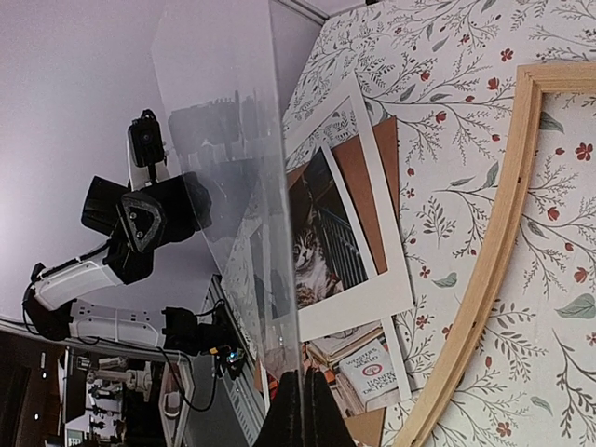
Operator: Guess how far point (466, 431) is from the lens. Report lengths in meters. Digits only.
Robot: 0.210
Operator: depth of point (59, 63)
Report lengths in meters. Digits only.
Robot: 0.483
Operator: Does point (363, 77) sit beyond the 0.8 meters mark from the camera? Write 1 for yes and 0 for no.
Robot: 0
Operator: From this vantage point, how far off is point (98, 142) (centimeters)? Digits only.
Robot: 58.7
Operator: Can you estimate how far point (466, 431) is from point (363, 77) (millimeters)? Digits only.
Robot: 493
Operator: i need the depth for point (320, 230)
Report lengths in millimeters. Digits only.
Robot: 470
